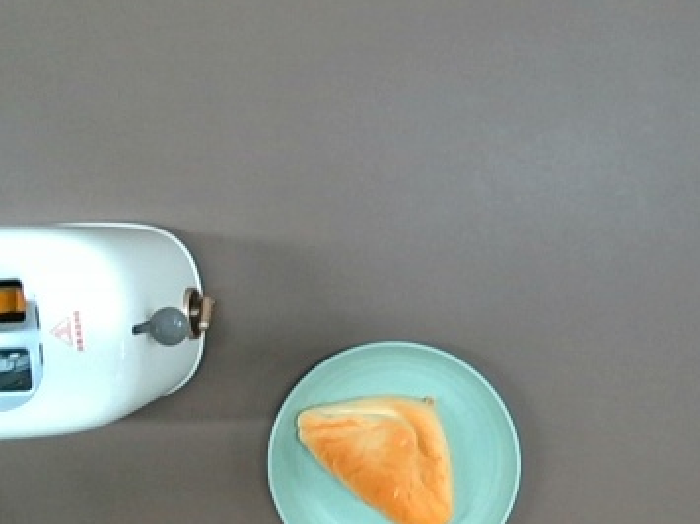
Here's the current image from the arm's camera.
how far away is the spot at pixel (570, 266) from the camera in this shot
0.591 metres
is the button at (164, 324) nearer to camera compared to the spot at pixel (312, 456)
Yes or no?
yes
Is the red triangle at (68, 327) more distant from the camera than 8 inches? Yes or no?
yes
